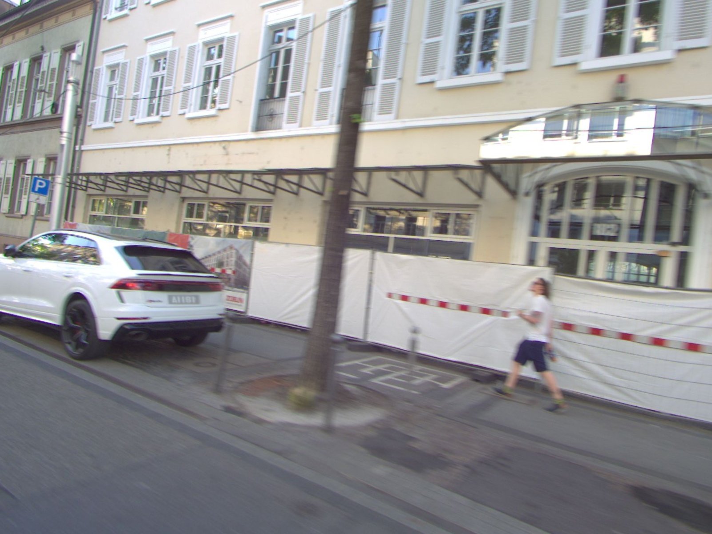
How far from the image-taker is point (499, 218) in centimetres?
844

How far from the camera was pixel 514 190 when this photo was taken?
26.8 feet

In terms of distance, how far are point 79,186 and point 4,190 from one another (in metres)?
8.44

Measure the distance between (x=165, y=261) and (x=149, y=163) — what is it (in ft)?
32.7

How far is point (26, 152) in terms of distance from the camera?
20.2 m

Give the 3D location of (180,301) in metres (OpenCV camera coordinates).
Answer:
(-2.46, 0.47, 6.23)

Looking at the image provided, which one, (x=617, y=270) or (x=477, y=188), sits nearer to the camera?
(x=617, y=270)

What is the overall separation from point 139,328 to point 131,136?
12.2 meters

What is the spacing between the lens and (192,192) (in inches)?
535

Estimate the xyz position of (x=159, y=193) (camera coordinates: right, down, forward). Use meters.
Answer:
(-6.33, -2.26, 14.49)

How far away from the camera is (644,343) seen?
243 inches

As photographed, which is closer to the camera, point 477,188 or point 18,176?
point 477,188

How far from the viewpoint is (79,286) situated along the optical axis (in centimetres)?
602

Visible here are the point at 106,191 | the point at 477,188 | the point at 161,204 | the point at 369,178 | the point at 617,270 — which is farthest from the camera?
the point at 106,191

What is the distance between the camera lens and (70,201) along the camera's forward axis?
57.7 feet

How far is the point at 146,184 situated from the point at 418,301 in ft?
29.9

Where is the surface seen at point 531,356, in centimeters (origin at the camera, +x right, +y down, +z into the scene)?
(260, 127, 636)

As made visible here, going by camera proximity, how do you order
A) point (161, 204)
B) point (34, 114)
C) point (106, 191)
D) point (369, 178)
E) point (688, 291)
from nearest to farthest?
point (688, 291) → point (369, 178) → point (161, 204) → point (106, 191) → point (34, 114)

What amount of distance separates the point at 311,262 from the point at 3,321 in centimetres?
569

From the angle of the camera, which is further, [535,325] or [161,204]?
[161,204]

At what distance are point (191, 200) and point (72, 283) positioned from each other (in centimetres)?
812

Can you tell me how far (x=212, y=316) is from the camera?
6.77m

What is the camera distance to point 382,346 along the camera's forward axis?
28.6 ft
